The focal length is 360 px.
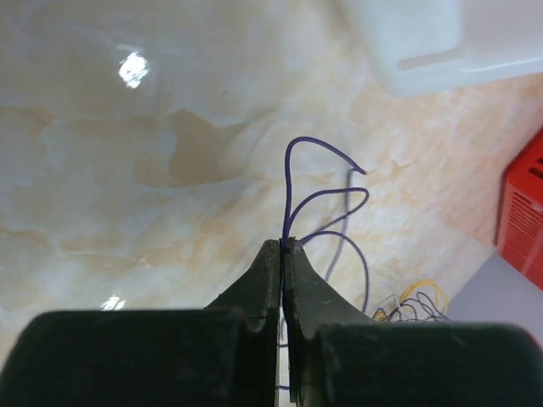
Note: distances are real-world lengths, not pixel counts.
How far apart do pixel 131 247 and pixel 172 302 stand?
0.154 feet

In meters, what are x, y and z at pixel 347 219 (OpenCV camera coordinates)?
(0.049, 0.010, 0.232)

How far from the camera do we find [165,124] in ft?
0.380

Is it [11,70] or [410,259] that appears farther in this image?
[410,259]

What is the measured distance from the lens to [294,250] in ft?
0.416

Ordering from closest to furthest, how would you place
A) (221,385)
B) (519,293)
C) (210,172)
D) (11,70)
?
(221,385) → (11,70) → (210,172) → (519,293)

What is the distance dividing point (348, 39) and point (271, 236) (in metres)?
0.101

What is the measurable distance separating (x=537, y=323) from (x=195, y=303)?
81.8cm

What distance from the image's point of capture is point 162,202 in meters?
0.133

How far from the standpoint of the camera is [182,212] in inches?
5.59

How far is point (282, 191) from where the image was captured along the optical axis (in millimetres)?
173

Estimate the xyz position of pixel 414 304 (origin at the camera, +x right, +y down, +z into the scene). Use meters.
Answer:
(0.208, 0.148, 0.514)

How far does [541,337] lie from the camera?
706 mm

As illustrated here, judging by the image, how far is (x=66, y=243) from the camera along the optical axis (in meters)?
0.119

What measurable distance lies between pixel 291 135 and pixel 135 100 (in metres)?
0.068

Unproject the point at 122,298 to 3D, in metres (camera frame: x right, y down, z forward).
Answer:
(-0.062, 0.039, 0.150)

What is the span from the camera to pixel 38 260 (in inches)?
4.59

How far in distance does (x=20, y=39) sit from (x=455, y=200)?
14.43 inches

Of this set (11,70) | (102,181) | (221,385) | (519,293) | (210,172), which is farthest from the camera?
(519,293)

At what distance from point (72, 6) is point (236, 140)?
6.7 cm

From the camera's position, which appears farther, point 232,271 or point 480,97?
point 480,97

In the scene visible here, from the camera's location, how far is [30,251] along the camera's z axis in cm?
11.3
